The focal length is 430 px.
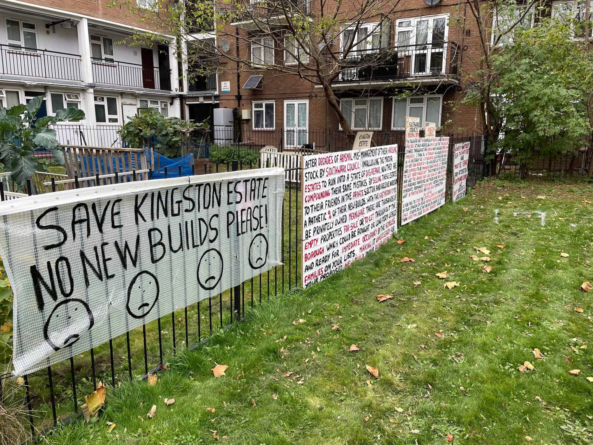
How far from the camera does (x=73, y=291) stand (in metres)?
2.70

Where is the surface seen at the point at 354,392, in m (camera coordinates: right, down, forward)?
(0.45, 1.32, 3.32)

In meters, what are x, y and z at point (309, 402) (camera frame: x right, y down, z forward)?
(0.10, 1.34, 3.18)

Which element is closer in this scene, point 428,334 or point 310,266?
point 428,334

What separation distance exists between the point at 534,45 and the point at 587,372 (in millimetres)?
12039

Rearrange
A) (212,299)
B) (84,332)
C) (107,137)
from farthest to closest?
1. (107,137)
2. (212,299)
3. (84,332)

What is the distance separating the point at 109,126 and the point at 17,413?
974 inches

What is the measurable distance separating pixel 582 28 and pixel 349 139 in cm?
935

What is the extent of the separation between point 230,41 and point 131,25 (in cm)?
710

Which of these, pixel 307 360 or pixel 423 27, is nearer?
pixel 307 360

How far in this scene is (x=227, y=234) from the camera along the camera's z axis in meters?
4.05

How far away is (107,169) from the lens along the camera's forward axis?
1034 centimetres

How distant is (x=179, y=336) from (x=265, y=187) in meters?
1.73

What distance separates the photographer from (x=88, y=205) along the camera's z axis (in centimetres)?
275

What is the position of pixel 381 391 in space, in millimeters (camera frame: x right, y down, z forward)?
(663, 1320, 3342)

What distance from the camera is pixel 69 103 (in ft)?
77.1

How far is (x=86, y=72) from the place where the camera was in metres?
23.0

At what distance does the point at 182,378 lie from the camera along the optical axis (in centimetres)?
340

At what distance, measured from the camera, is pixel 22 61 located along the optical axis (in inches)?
851

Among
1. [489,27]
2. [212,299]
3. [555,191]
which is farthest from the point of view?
[489,27]

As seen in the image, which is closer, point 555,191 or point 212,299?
point 212,299

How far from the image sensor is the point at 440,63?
1914cm

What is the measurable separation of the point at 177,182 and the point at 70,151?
21.7ft
